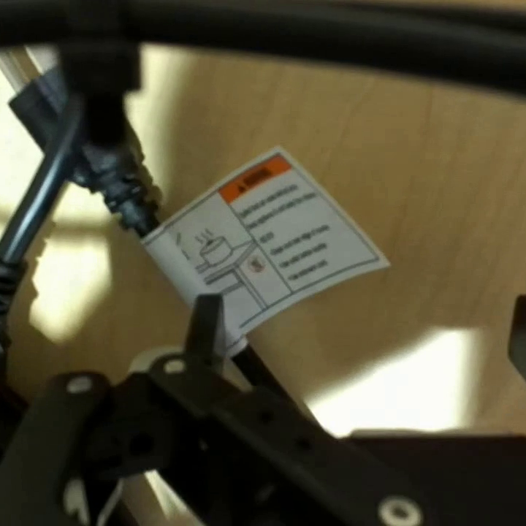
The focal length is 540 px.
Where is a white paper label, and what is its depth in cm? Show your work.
Location: (269, 241)
Edge pixels: (216, 184), (299, 301)
Apparent size = sqrt((299 - 216)^2 + (301 - 184)^2) = 143 px
Physical size: about 4.4 cm
Depth = focal length * physical size / apparent size = 540 * 4.4 / 143 = 16.6 cm
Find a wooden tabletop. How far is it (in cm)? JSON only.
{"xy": [443, 204], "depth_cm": 16.8}
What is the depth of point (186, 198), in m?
0.169
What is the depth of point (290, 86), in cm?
16.1
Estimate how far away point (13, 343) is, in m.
0.184
